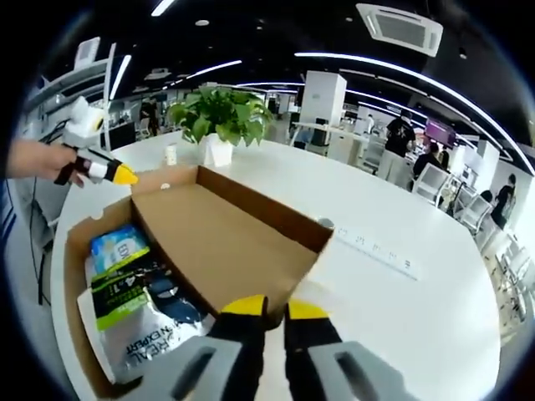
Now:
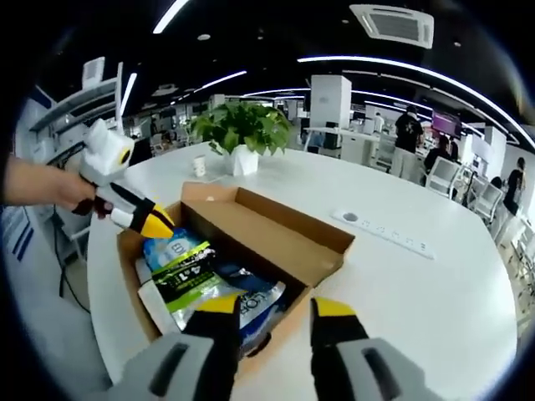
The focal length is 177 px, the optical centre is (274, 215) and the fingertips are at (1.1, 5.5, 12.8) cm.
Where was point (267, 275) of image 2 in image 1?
[199, 301]
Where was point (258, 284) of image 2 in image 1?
[186, 312]
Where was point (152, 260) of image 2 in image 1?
[99, 261]
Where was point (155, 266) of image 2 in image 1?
[100, 269]
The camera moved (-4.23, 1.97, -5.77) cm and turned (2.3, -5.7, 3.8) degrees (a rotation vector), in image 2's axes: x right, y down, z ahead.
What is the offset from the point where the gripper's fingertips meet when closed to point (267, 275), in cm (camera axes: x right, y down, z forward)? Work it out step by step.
Same point in image 1: (199, 301)
Lens distortion: too large to triangulate
Estimated depth ≈ 19.7 cm
Right of the camera ≈ -0.9 cm
Down from the camera ≈ 7.0 cm
From the fingertips = (right, down, depth) − fingertips = (-0.9, 7.0, 19.7) − (1.1, 5.5, 12.8) = (-2.0, 1.5, 6.9) cm
Is that point where the fingertips would close? no
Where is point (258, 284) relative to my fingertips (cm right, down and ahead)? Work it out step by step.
Same point in image 1: (186, 312)
Lens distortion: too large to triangulate
Estimated depth ≈ 18.9 cm
Right of the camera ≈ -1.8 cm
Down from the camera ≈ 7.9 cm
From the fingertips = (right, down, depth) − fingertips = (-1.8, 7.9, 18.9) − (1.1, 5.5, 12.8) = (-2.9, 2.4, 6.1) cm
Is that point where the fingertips would close? no
